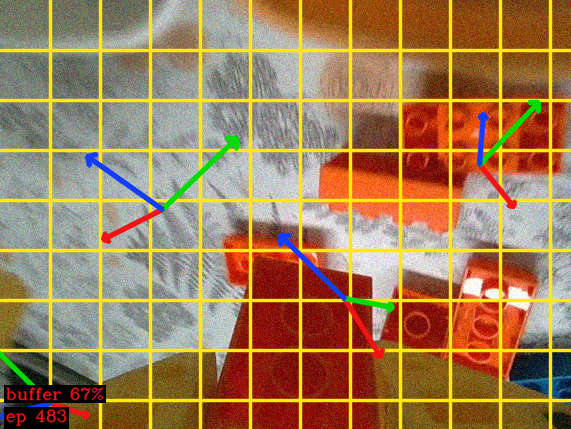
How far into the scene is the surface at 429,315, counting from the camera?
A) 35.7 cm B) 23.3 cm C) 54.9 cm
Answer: B)
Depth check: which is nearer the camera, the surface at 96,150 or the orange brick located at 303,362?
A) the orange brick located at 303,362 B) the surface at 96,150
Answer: A)
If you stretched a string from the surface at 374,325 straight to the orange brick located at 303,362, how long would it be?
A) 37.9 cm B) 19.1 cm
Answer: B)
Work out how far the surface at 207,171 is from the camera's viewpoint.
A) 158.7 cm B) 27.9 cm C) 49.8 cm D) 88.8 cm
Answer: B)
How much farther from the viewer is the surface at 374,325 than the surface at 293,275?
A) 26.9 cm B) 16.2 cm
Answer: B)
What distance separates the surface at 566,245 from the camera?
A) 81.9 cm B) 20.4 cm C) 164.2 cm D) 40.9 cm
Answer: B)
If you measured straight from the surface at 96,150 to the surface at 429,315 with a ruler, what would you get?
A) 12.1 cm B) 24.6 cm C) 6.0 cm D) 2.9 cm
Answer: B)
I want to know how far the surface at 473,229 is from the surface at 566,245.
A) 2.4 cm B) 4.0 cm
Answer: B)
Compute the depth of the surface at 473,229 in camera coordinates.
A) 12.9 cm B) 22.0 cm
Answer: B)
